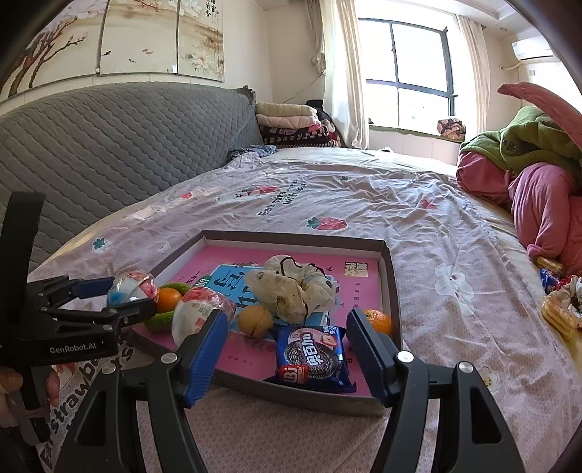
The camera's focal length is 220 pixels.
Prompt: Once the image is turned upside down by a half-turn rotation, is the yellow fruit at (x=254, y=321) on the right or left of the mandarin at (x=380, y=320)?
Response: right

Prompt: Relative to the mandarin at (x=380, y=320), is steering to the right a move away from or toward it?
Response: toward

